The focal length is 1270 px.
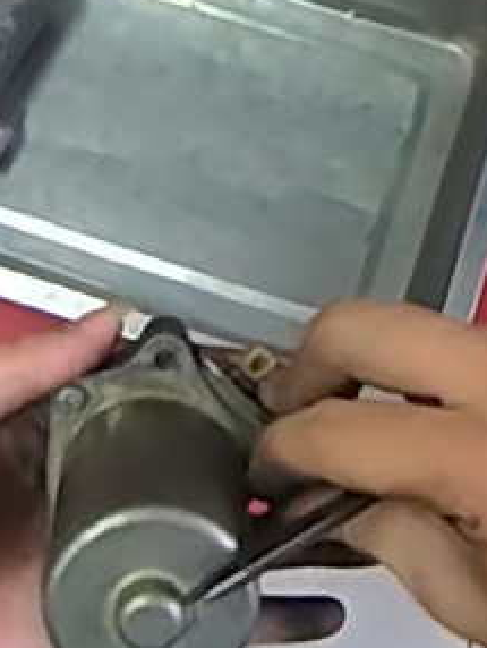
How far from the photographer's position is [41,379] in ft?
1.12

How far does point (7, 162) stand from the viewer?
0.57 m

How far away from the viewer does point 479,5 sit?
56.9cm

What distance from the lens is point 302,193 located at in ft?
1.88

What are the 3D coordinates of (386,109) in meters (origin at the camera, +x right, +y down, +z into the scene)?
(0.066, -0.098, 0.581)

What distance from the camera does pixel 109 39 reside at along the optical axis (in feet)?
1.94

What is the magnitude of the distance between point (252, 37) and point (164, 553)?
0.36m

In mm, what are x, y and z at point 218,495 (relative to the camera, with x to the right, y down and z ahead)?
(-7, 45, 341)

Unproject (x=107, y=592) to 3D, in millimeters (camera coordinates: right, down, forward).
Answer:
(-31, 60, 290)

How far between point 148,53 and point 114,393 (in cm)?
28.2

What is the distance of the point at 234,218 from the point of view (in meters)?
0.57

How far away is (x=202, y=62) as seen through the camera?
0.59 m

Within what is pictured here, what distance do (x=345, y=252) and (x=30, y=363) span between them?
0.25m

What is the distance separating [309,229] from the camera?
1.859 ft

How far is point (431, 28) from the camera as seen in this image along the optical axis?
58.5cm
